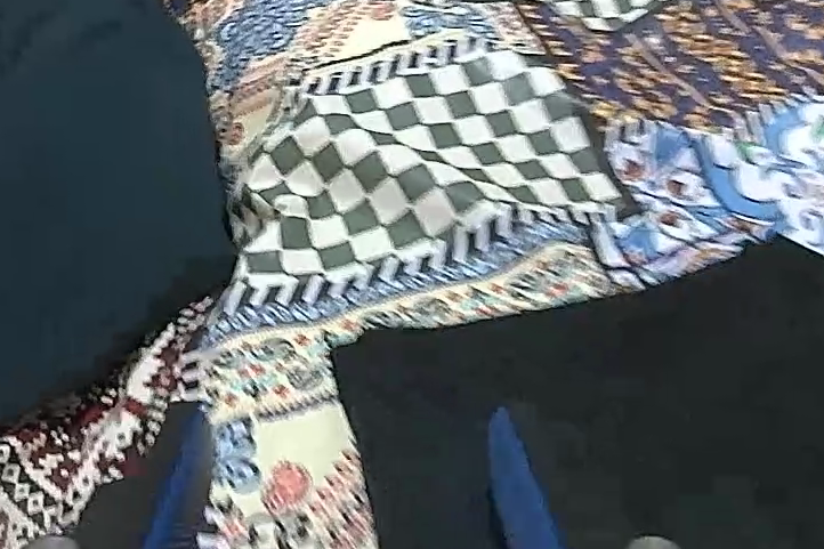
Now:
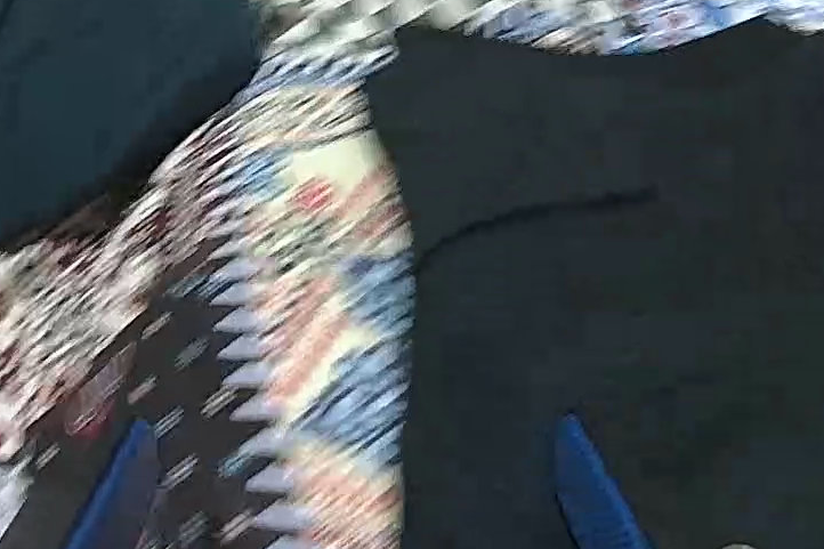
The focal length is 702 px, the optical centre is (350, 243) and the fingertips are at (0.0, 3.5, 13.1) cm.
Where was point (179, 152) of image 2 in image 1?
[147, 364]
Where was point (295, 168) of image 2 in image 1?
[267, 447]
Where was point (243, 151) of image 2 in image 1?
[213, 415]
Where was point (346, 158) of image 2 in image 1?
[319, 435]
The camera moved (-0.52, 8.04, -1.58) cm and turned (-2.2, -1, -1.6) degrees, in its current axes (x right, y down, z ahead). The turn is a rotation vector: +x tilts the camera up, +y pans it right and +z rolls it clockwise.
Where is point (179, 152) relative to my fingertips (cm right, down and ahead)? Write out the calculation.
Match in image 1: (147, 364)
Lens distortion: small
Without the rotation = (147, 364) rotated by (2.2, 1, 1.6) degrees = (158, 330)
Shift in y = 330 - 152 = 178 px
Pixels from centre = 330 - 243 = 87 px
Depth = (focal length * move down - pixels from centre * move ahead) / shift = (702 * 8.04 - 87 * (-1.58)) / 178 = (5644.08 - (-137.46)) / 178 = 5781.54 / 178 = 32.5 cm
Right of the camera ~ -8.1 cm
Down from the camera ~ -4.3 cm
Offset = (right, down, depth) - fingertips = (-8.1, -4.3, 32.5) - (0.0, 3.5, 13.1) = (-8.1, -7.8, 19.4) cm
If I closed now, would that point be between the fingertips? no
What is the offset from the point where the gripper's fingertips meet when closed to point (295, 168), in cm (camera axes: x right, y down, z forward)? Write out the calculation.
Match in image 1: (267, 447)
Lens distortion: small
Without the rotation = (267, 447) rotated by (2.2, 1, 1.6) degrees = (275, 416)
Shift in y = 416 - 168 = 248 px
Pixels from centre = 416 - 243 = 173 px
Depth = (focal length * move down - pixels from centre * move ahead) / shift = (702 * 8.04 - 173 * (-1.58)) / 248 = (5644.08 - (-273.34)) / 248 = 5917.42 / 248 = 23.9 cm
Right of the camera = (x - centre x) * depth / focal length = (295 - 350) * 23.9 / 702 = -1.9 cm
Down from the camera = (y - centre y) * depth / focal length = (168 - 243) * 23.9 / 702 = -2.6 cm
Offset = (right, down, depth) - fingertips = (-1.9, -2.6, 23.9) - (0.0, 3.5, 13.1) = (-1.9, -6.1, 10.8) cm
If I closed now, would that point be between the fingertips? no
